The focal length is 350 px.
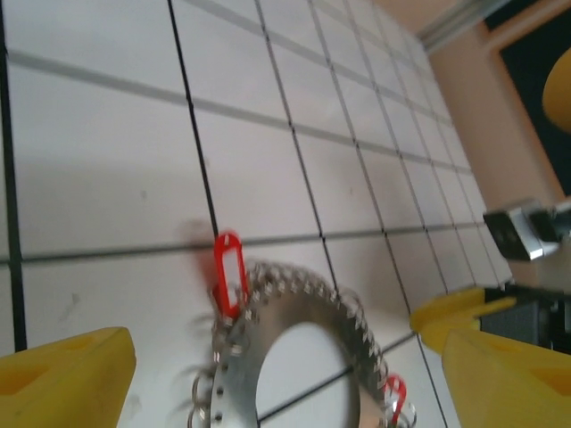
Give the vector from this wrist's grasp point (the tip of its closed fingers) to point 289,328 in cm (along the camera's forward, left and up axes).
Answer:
(13.0, -0.2, -3.7)

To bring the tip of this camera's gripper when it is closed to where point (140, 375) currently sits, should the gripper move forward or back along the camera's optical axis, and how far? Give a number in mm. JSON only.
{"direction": "forward", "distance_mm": 65}

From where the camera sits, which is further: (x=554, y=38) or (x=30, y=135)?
(x=554, y=38)

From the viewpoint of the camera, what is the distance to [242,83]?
28.0 cm

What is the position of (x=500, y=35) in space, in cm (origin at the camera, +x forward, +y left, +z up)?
(67.6, -42.1, 35.0)

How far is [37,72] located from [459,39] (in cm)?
79.7

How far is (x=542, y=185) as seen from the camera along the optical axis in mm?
627

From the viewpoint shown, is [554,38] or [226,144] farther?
[554,38]

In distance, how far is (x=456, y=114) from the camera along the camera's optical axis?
0.728m

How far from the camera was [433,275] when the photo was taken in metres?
0.395

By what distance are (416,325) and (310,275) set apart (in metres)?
0.098

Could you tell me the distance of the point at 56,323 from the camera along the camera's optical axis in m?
0.144

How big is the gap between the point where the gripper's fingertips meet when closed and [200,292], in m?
0.111

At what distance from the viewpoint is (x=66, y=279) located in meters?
0.152

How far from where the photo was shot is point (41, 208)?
15.5 centimetres

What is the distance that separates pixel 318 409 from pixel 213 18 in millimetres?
300

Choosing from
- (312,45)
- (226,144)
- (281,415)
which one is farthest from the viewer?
(312,45)

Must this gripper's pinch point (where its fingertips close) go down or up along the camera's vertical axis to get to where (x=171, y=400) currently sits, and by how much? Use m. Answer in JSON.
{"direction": "down", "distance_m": 0.053}

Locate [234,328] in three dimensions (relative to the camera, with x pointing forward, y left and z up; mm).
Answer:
(195, 27, -62)

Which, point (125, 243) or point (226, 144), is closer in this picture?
point (125, 243)

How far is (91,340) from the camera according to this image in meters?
0.082

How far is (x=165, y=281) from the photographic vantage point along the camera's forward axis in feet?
0.598

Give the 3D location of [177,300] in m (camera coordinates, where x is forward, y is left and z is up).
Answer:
(0.183, 0.055, -0.044)

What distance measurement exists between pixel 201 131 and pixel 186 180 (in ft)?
0.134

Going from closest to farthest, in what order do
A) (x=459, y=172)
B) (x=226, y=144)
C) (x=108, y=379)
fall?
(x=108, y=379) < (x=226, y=144) < (x=459, y=172)

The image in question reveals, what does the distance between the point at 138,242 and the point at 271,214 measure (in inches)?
3.91

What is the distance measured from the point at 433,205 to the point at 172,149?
1.208ft
